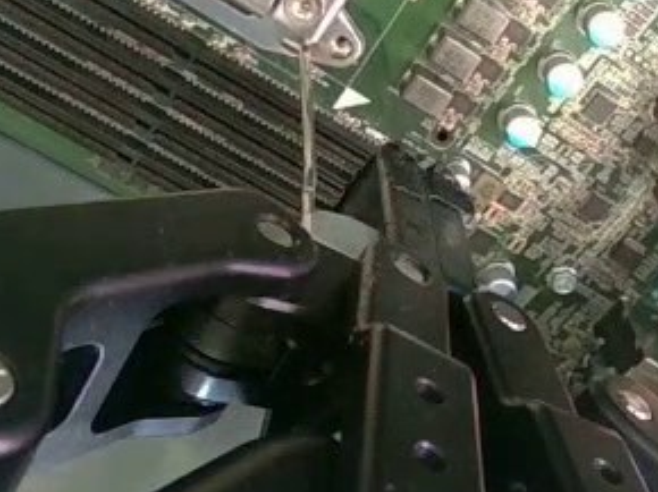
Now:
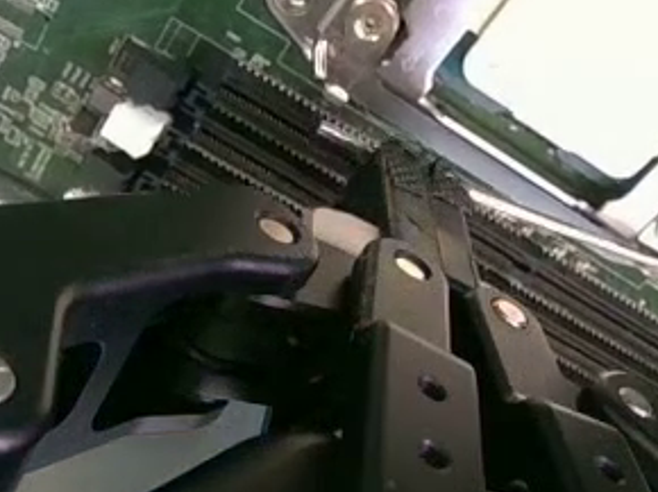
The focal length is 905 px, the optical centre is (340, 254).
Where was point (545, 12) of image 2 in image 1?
out of view
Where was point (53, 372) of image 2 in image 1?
on the gripper
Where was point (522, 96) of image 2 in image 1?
out of view
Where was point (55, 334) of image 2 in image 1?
on the gripper
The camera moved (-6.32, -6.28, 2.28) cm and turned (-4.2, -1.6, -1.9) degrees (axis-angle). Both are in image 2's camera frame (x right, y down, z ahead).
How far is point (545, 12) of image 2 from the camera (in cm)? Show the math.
In image 1: out of view, so can't triangulate
Depth by eye ≈ 14.3 cm
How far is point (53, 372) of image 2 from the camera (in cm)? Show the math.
In image 1: it moves with the camera, so can't triangulate
Depth by eye ≈ 7.4 cm
